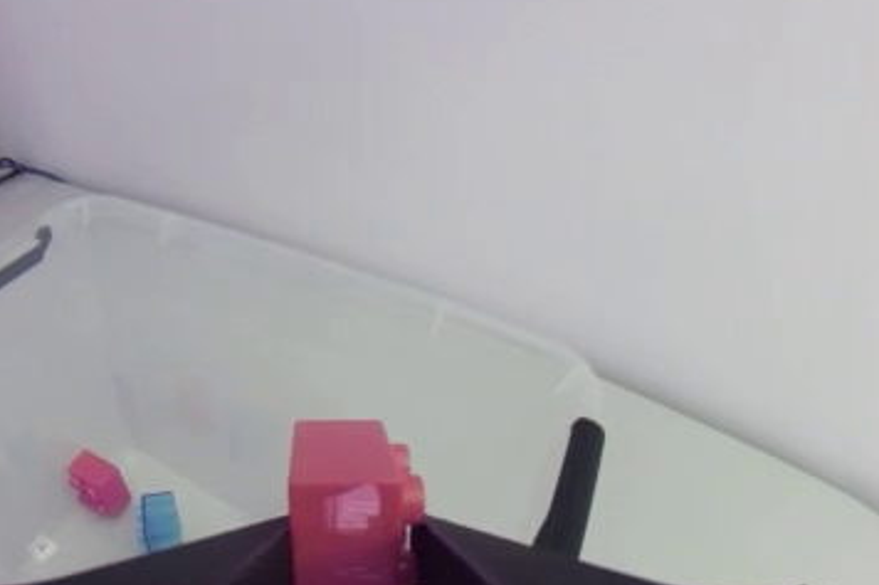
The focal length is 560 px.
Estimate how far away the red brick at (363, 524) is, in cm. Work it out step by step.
Real size ~ 2.1 cm
Edges: (290, 524), (408, 524)
Size in pixels = 408 - 290 = 118 px
Depth = focal length * real size / size in pixels = 560 * 2.1 / 118 = 10.0 cm
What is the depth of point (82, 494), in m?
0.32
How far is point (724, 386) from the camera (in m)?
0.43
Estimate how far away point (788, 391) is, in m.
0.40
